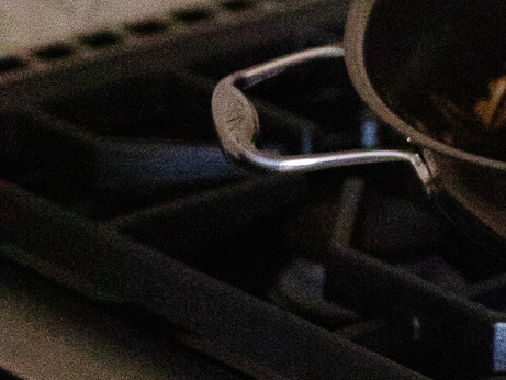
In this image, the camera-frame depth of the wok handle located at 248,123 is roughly 121 cm.
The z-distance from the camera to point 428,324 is 124 cm.
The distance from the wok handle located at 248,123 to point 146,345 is 10 cm.
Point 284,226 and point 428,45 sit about 11 cm from each other.
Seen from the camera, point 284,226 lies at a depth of 136 cm.
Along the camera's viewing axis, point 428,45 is 130 cm out.
